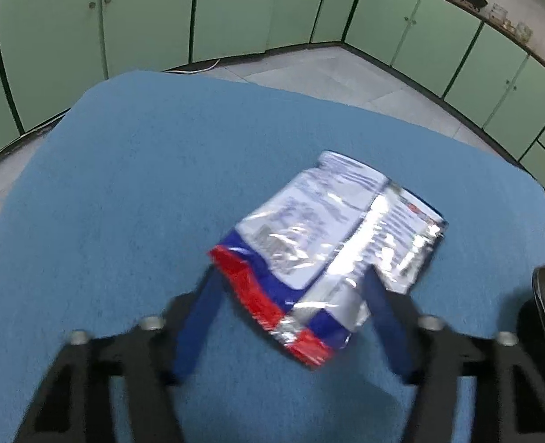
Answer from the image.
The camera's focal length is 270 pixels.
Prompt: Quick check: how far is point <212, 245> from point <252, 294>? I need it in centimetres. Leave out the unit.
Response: 3.2

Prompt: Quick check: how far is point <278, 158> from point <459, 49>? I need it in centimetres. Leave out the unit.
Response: 196.9

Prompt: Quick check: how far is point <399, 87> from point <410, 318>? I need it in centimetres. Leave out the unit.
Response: 198.5

